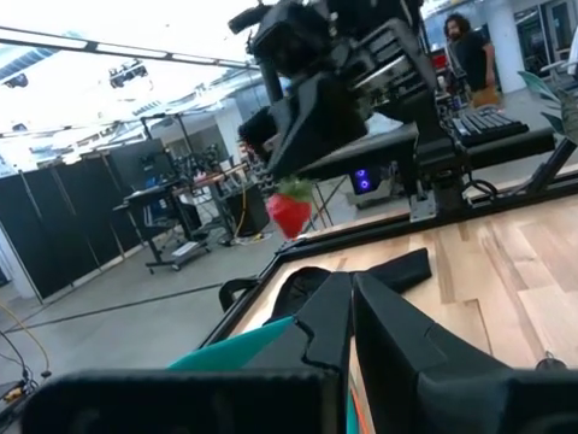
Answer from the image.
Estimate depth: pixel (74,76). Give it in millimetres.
I'd say 5028 mm.
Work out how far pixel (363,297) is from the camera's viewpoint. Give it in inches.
The depth is 3.4 in.
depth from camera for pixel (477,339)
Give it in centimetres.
I'd estimate 40.9 cm.
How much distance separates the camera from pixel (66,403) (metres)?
Close to 0.037 m.
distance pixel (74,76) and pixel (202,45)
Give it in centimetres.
About 164.4 cm apart.
